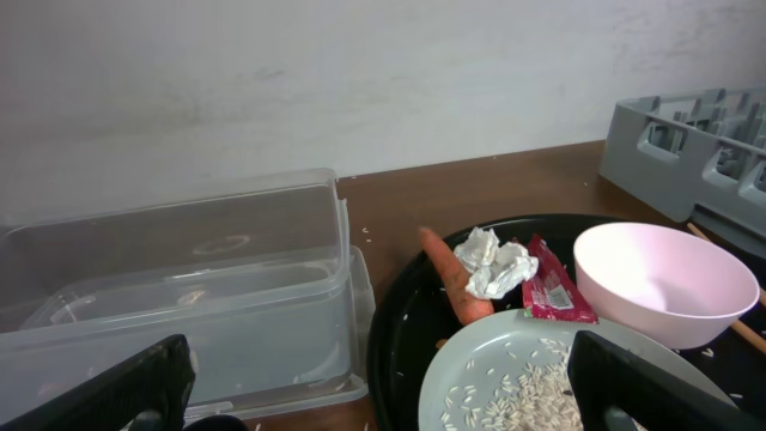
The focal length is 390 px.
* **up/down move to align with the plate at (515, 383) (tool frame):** 6.0 inches down
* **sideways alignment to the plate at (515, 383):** 3.6 inches to the right
